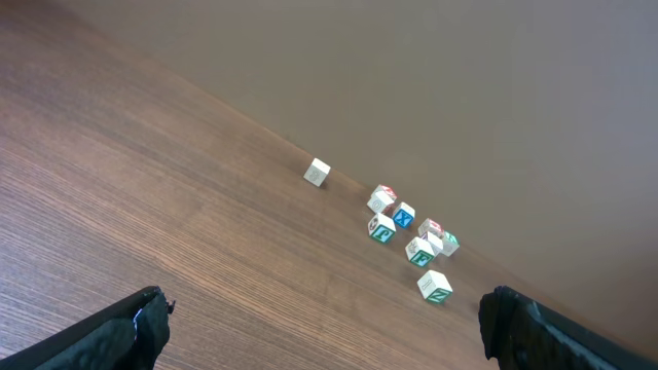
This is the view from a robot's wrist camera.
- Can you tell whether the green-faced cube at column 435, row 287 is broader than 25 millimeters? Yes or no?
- Yes.
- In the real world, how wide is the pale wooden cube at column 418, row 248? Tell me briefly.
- Approximately 40 millimeters.
